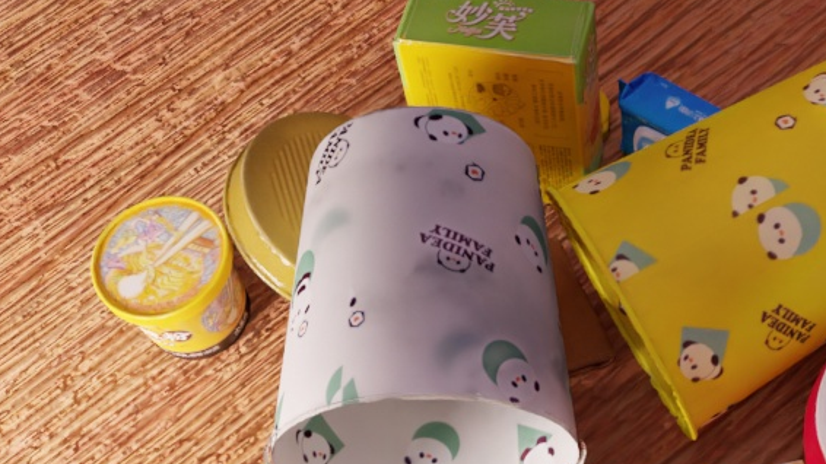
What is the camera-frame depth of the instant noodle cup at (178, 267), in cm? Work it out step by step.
Edges: (176, 196), (176, 356)
Actual size across the line of sight: about 13.9 cm
Size in the image = 356 - 196 = 160 px
Focal length: about 1340 px
Depth = focal length * actual size / size in the image = 1340 * 13.9 / 160 = 116.4 cm
